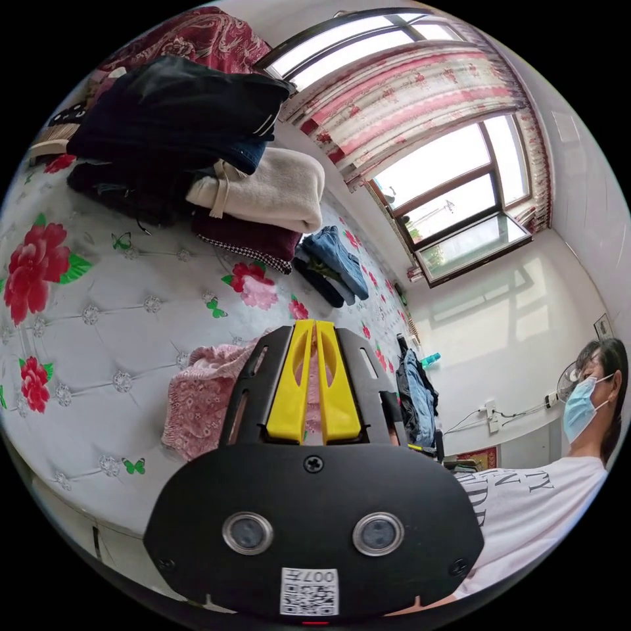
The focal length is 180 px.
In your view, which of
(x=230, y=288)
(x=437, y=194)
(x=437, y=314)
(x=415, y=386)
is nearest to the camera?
(x=230, y=288)

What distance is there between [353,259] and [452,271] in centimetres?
150.9

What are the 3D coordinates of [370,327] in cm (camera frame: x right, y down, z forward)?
(28.7, 3.7, 96.2)

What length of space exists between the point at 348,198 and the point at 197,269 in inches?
61.25

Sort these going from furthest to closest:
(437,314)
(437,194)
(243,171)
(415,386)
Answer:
(437,314) > (437,194) > (415,386) > (243,171)

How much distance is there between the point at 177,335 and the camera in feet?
0.87

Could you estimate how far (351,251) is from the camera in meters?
1.27

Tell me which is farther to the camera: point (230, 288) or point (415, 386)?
point (415, 386)

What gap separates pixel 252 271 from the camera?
0.46 metres

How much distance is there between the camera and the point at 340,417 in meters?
0.07

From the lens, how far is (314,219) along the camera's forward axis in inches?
13.64

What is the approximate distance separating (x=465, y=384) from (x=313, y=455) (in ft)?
6.85

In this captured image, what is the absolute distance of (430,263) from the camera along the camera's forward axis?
1.95 metres

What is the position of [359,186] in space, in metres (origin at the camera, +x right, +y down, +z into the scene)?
(0.354, -1.096, 1.262)

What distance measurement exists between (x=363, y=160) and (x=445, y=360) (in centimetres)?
205.0

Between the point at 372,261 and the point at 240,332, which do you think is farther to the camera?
the point at 372,261

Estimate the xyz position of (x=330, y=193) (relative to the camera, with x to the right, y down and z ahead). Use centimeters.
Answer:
(12.4, -110.8, 139.0)

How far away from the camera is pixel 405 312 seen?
81.48 inches

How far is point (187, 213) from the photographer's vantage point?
30.7cm

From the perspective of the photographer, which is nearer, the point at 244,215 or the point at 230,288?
the point at 244,215

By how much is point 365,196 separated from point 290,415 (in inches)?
70.82

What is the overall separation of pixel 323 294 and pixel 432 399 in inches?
42.82

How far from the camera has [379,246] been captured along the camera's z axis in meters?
1.84
